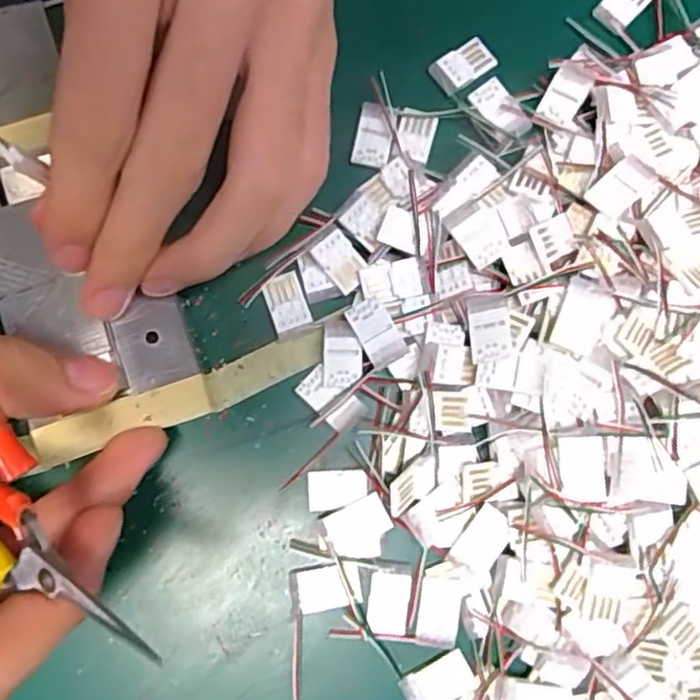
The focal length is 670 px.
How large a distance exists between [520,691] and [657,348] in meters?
0.103

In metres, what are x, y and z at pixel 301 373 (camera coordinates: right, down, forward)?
(-0.014, 0.007, 0.199)

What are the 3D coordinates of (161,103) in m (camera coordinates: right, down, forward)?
(-0.043, -0.056, 0.151)

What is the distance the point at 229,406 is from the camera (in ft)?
0.652

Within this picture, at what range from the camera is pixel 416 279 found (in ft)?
0.643

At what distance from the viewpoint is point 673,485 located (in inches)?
6.94

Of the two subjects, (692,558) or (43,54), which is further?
(43,54)

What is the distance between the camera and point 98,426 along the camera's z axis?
187 millimetres

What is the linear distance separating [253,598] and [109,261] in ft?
0.336

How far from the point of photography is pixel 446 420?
0.620ft

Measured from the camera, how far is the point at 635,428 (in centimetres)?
17.7

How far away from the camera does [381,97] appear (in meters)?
0.204

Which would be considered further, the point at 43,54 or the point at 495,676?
the point at 43,54

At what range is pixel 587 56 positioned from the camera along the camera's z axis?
0.209m

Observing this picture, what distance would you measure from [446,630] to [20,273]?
159 mm

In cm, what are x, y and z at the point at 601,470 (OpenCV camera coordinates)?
(6.7, 3.2, 17.9)

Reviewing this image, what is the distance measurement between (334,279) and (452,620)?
0.341 feet

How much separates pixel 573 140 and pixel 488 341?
71 millimetres

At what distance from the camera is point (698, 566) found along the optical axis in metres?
0.179
